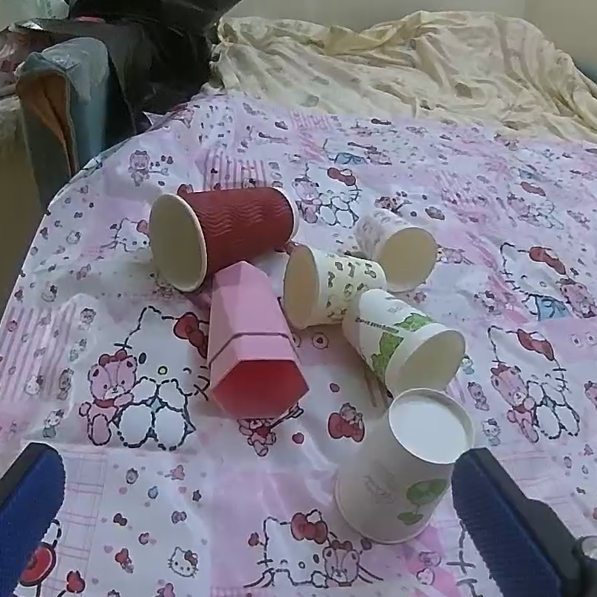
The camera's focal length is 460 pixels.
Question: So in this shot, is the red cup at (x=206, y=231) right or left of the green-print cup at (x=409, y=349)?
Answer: Left.

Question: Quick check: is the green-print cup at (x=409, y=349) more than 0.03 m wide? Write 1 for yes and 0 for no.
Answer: 1

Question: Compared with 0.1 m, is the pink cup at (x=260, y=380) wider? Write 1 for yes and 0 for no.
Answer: 0

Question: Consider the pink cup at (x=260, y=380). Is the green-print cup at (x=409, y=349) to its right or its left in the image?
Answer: Right.

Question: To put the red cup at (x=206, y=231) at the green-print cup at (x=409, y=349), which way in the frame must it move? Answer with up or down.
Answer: Down.

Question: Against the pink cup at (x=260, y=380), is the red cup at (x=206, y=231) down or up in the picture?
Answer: Up.

